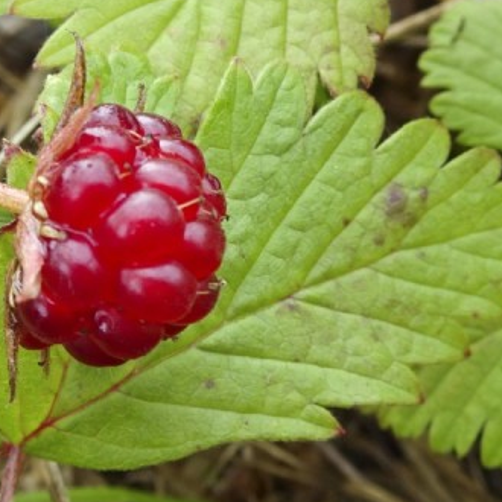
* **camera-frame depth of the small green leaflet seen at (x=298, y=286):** 0.090m
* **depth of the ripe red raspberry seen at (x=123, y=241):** 0.075m
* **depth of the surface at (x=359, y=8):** 0.098m
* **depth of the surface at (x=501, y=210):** 0.094m
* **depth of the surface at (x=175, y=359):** 0.089m
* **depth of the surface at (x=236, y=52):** 0.097m
